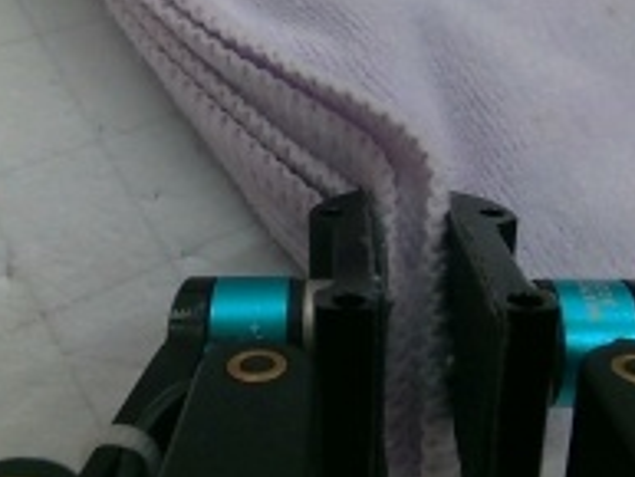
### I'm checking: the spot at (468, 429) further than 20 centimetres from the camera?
no

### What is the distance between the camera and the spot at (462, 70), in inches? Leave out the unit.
5.4

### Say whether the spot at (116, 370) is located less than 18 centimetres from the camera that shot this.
yes

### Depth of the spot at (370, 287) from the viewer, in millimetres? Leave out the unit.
77

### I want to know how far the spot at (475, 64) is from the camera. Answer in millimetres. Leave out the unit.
139

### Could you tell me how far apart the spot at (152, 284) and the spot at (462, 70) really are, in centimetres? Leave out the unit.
7.1

